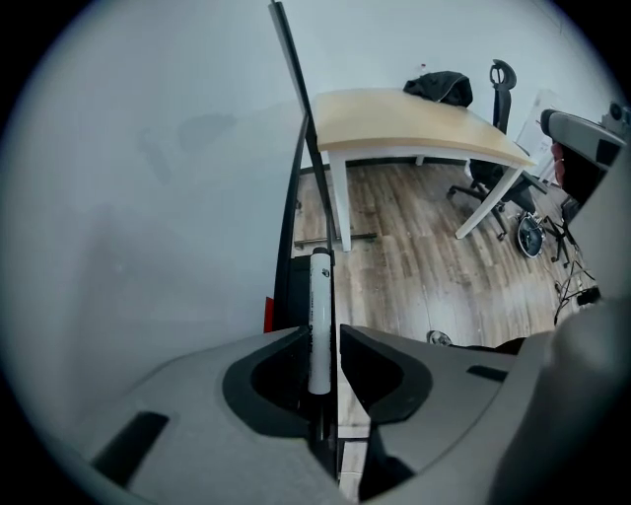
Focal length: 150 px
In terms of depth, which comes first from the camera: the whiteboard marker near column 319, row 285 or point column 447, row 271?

Should be the whiteboard marker near column 319, row 285.

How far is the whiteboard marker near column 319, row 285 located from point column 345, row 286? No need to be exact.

Roughly 0.86m in a straight line.

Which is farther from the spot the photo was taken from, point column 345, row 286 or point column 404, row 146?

I'd go with point column 345, row 286.

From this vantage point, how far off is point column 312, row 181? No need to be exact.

Its depth is about 1.37m.

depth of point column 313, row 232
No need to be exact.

About 1.11m.

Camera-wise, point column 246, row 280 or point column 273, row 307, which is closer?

It's point column 246, row 280.

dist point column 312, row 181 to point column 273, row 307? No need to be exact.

About 1.45m.

